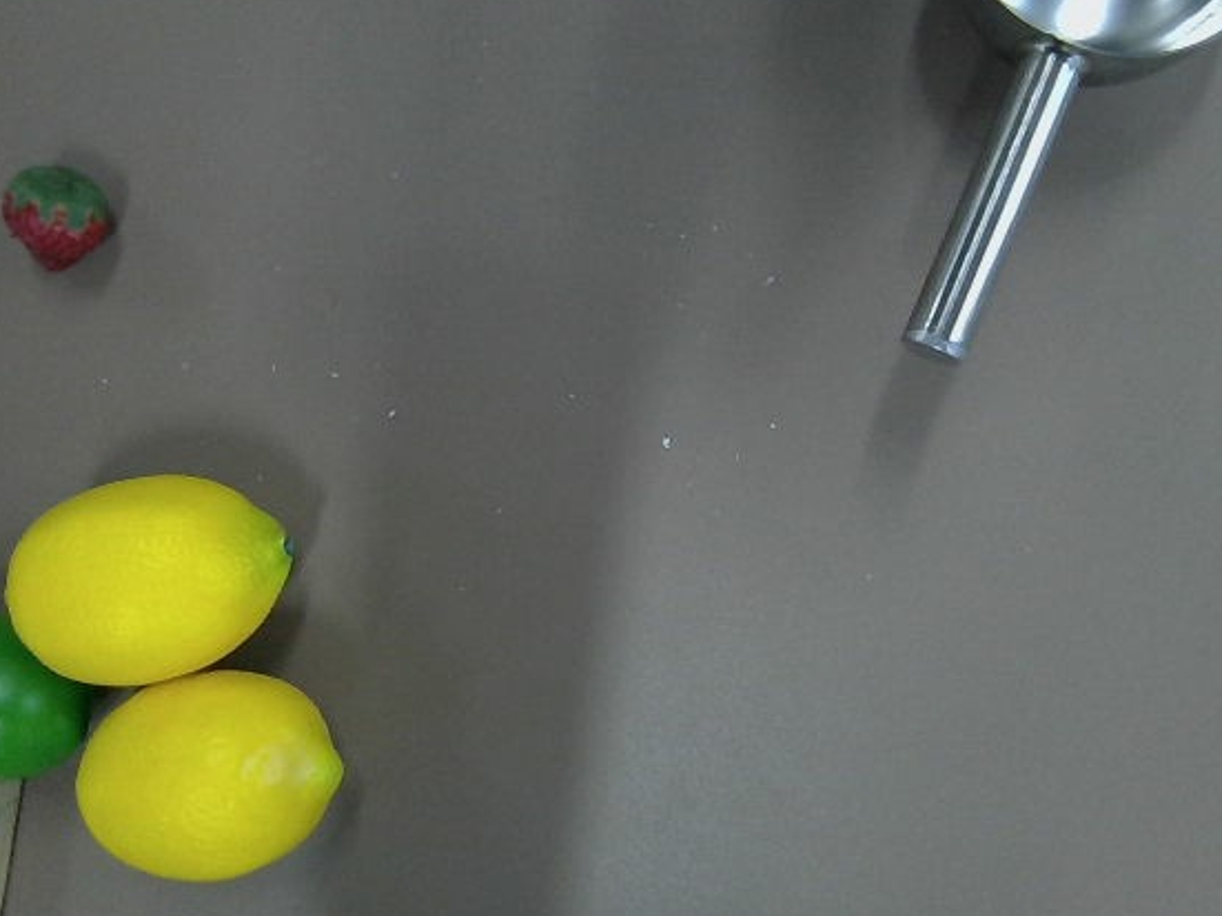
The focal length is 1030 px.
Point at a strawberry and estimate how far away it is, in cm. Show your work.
Pixel: (52, 205)
Edge pixels: (24, 243), (87, 180)
Size in the image = √((87 − 24)² + (243 − 180)²) = 89 px
Physical size ≈ 2.9 cm
Depth = focal length × physical size ÷ size in the image = 1030 × 2.9 ÷ 89 = 33.6 cm
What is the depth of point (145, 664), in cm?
32.2
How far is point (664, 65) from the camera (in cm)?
34.7
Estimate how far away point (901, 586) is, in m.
0.352
